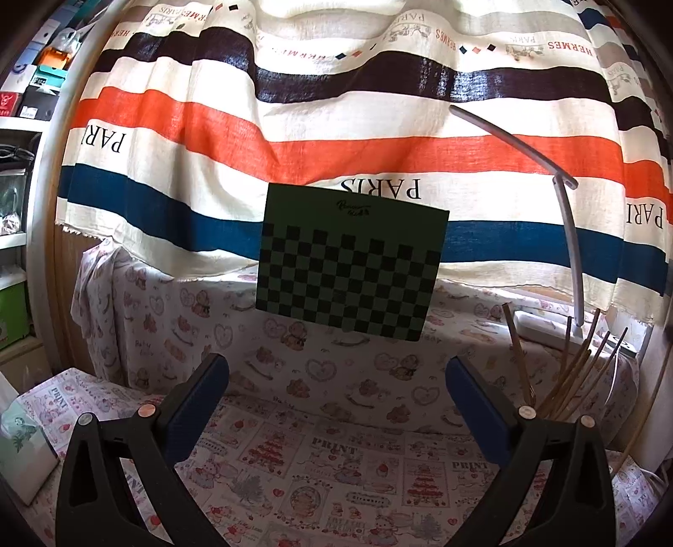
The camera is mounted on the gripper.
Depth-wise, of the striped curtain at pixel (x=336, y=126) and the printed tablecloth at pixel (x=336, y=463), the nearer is the printed tablecloth.
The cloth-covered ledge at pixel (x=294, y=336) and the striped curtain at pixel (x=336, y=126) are 10.1 inches apart.
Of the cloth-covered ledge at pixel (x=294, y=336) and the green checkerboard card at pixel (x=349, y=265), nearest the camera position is the green checkerboard card.
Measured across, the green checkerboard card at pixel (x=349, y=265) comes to 6.8 inches.
